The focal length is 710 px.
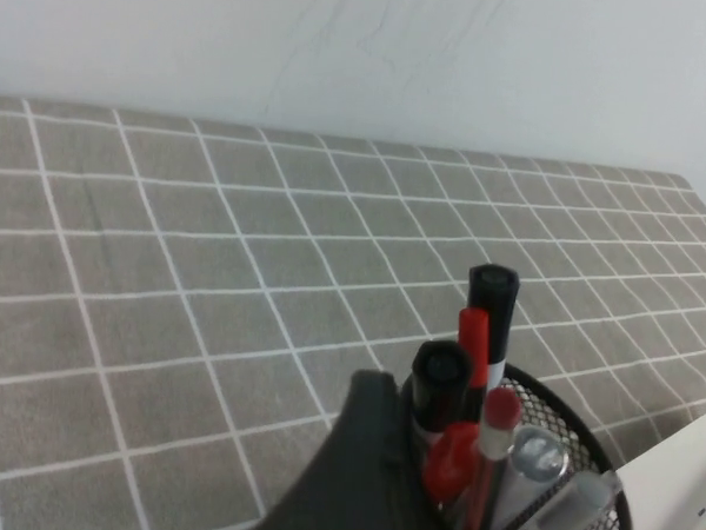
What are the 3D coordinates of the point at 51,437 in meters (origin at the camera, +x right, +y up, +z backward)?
(-0.115, -0.066, -0.270)

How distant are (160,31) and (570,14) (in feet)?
0.981

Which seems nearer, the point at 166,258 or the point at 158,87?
the point at 166,258

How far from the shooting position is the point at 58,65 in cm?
38.9

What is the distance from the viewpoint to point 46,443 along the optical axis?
0.268 meters

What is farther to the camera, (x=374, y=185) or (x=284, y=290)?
(x=374, y=185)

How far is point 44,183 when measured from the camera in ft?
1.170

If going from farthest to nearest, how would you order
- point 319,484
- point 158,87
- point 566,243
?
point 566,243 → point 158,87 → point 319,484

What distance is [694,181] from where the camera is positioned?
0.826 m

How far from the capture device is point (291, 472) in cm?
30.9

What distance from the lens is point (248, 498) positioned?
291mm

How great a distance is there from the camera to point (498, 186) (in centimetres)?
58.3

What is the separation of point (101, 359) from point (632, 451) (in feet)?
1.017

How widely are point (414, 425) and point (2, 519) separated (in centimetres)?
15.0

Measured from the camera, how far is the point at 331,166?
48.8 cm

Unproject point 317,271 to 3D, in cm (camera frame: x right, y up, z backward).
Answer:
(-2.1, -0.4, -40.8)

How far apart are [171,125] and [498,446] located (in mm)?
340

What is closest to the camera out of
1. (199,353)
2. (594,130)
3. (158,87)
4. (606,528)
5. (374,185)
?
(606,528)

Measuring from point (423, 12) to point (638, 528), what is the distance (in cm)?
32.8

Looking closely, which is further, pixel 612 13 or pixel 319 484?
pixel 612 13

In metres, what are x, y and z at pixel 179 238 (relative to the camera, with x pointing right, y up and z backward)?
(-0.091, 0.014, -0.374)

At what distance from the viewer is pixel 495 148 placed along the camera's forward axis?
61.9 centimetres

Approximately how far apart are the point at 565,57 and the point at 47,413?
18.12 inches
